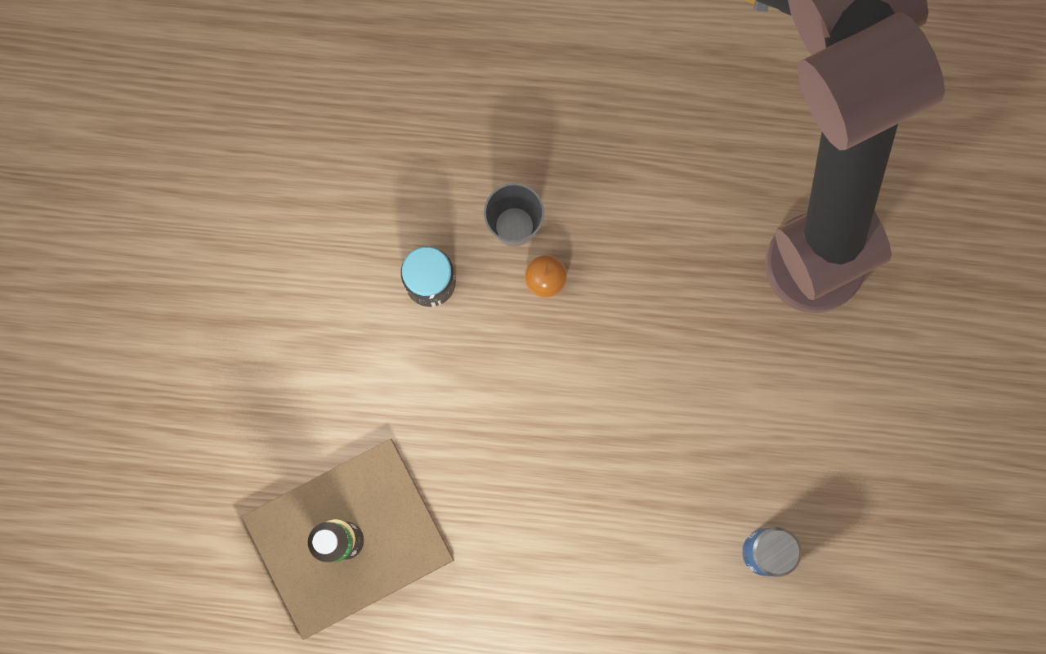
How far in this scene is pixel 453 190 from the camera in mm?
2476

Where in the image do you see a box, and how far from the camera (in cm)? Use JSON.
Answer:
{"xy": [384, 526], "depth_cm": 237.9}

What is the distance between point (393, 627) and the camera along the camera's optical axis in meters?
2.392

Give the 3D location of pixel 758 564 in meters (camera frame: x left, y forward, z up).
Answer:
(-0.317, 2.283, -0.320)

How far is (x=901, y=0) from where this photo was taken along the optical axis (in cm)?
186.1

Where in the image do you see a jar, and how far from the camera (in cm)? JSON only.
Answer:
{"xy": [428, 276], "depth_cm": 235.5}

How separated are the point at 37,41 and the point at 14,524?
71.0 cm

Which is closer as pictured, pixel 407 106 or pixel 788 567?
pixel 788 567

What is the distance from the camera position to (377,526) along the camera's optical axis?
7.805 ft

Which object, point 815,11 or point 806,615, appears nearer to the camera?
point 815,11

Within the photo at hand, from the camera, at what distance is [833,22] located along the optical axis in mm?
1853

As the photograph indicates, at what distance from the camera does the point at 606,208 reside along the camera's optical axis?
8.111ft

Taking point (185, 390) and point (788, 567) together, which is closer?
point (788, 567)

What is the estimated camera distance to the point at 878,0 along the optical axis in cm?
185.5

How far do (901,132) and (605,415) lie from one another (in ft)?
1.979

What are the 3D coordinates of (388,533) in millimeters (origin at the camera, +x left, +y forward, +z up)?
(188, 2378, -289)

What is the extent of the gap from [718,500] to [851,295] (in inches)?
13.71

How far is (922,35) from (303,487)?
1.085m

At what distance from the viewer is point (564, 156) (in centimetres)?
248.3
